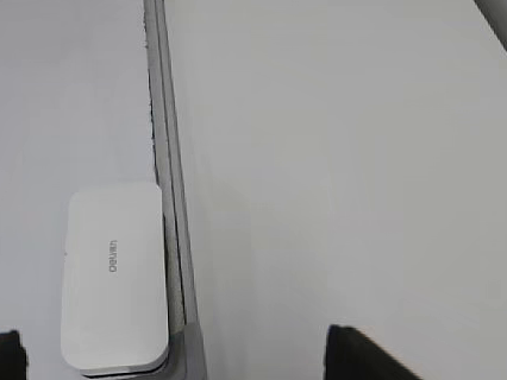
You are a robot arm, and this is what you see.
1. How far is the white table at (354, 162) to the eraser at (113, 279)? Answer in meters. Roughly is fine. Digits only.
0.20
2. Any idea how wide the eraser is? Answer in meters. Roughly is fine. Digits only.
0.06
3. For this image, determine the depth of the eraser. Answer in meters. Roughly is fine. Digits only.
0.34
